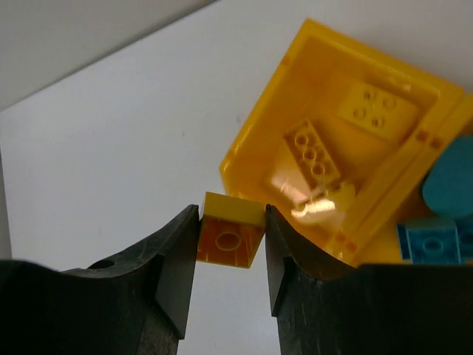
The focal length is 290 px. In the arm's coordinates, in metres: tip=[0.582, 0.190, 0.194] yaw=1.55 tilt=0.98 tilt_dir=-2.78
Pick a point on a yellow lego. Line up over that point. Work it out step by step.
Yellow lego: pixel (232, 228)
Spot straight below the gripper: (231, 212)
Offset right in the image ≈ 0.003 m
Offset up in the image ≈ -0.007 m
Image right, in the arm's axes = (cos(yaw), sin(yaw)) = (cos(1.55), sin(1.55)) = (0.021, 1.000)
Image up, in the arm's axes = (-sin(yaw), cos(yaw)) = (-1.000, 0.021)
Move = offset right · image right + offset up · image up = 0.003 · (0.021, 1.000) + (-0.007) · (-1.000, 0.021) = (0.007, 0.003) m
Goal = tip + move = (0.582, 0.190) + (0.007, 0.003) = (0.589, 0.193) m
Distance to move = √(0.007² + 0.003²) = 0.008 m
Lined up to begin with (within 0.02 m)? 0.008 < 0.02, so yes
